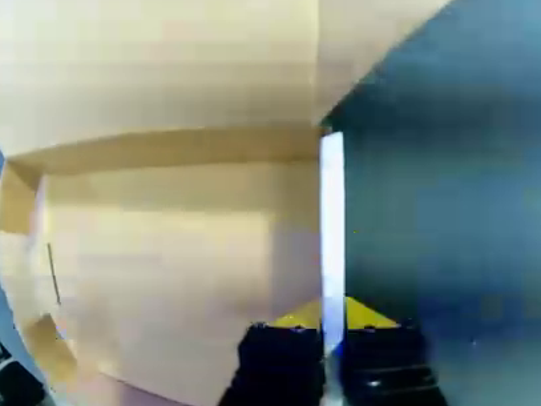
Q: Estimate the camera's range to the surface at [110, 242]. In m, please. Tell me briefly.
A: The depth of the surface at [110, 242] is 0.151 metres.
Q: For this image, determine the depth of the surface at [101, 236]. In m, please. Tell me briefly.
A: The camera sees the surface at [101, 236] at a depth of 0.153 metres.
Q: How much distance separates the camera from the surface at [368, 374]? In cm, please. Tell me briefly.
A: The depth of the surface at [368, 374] is 5.9 centimetres.
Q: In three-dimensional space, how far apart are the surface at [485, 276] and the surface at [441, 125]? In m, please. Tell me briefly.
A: Taking depth into account, the surface at [485, 276] and the surface at [441, 125] are 0.081 metres apart.
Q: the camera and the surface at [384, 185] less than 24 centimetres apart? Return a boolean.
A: true
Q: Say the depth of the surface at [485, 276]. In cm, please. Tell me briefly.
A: Seen from the camera, the surface at [485, 276] lies at a depth of 10.7 centimetres.
